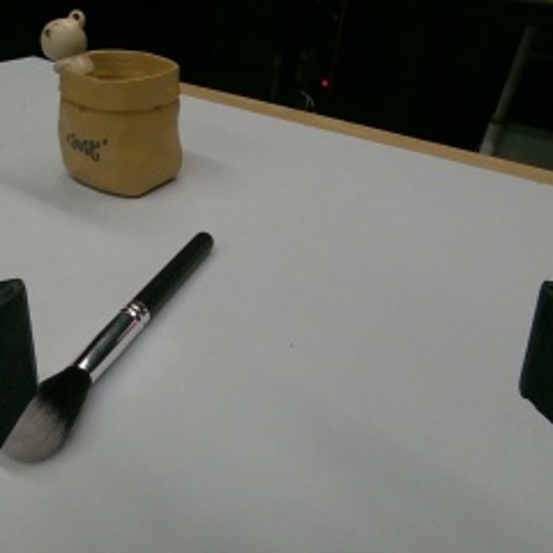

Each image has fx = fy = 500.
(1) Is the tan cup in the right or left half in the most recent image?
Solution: Left
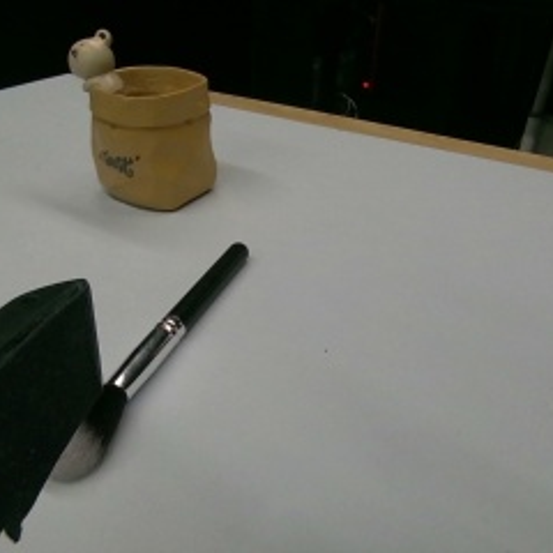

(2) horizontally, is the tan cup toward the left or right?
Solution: Left
